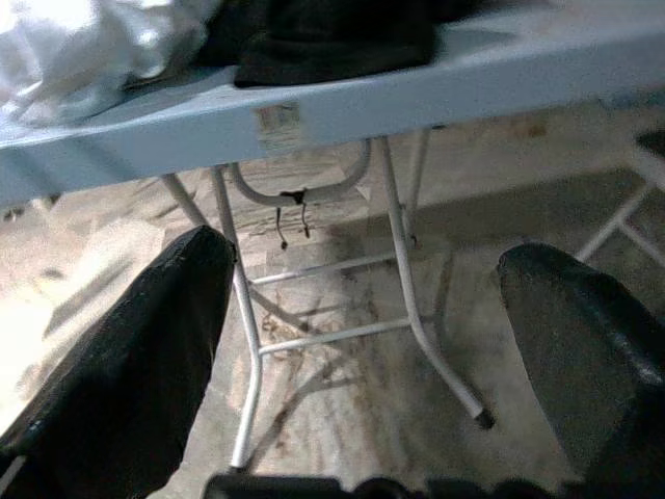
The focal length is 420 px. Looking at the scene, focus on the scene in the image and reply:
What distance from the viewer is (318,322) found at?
3.457 feet

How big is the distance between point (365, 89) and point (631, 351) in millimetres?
238

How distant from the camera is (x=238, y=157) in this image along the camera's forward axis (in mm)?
284

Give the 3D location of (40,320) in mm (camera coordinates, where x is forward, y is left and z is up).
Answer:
(1233, 872, -220)

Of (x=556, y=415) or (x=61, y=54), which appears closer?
(x=556, y=415)

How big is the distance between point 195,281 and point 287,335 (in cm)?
98.8

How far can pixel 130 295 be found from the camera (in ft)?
0.226

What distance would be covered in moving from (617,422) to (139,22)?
1.069 ft

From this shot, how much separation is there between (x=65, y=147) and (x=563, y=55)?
0.325 m

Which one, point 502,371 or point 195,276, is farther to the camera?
point 502,371

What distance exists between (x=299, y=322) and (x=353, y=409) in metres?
0.276

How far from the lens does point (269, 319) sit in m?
1.087

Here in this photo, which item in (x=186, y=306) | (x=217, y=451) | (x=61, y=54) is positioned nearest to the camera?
(x=186, y=306)

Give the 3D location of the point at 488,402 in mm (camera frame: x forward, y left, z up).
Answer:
(830, -309, -311)

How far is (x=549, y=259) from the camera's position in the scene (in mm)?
85

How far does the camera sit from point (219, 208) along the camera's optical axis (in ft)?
2.573

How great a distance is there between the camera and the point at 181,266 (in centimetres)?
7.6

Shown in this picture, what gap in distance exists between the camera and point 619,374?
0.203 feet

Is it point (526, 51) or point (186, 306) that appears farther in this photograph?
point (526, 51)

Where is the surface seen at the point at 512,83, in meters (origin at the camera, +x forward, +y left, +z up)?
(0.278, -0.120, 0.109)

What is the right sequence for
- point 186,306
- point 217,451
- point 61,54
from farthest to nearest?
1. point 217,451
2. point 61,54
3. point 186,306

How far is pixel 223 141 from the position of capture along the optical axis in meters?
0.276

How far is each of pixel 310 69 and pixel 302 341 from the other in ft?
2.195
